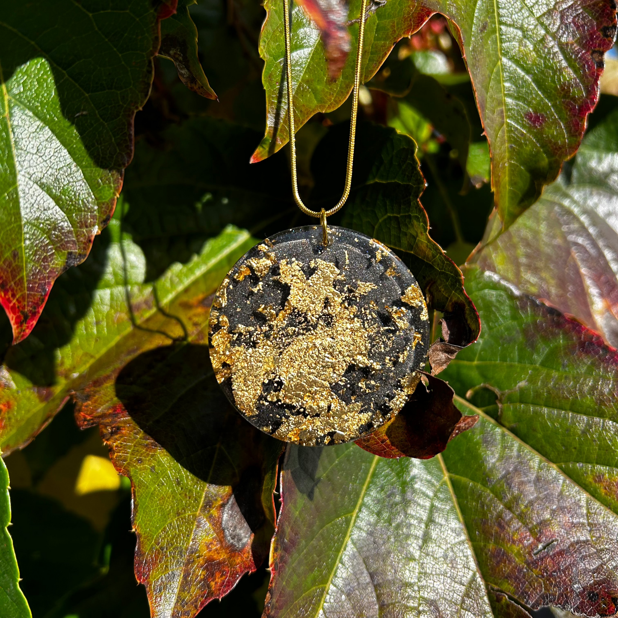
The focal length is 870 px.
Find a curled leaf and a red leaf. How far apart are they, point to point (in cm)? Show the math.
Curled leaf: at (395, 216), depth: about 16.8 cm
Red leaf: at (420, 424), depth: about 16.5 cm
Gap across the image: about 4.0 cm
Depth gap = 16.8 - 16.5 = 0.3 cm
Total distance = sqrt(gap across the image^2 + depth gap^2) = sqrt(4.0^2 + 0.3^2) = 4.0 cm
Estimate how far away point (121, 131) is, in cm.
15.0
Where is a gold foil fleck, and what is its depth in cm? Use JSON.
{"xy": [415, 300], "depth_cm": 16.1}
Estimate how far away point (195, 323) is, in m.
0.189
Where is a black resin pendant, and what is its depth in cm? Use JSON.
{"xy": [319, 335], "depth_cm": 16.1}
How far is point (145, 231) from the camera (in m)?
0.192
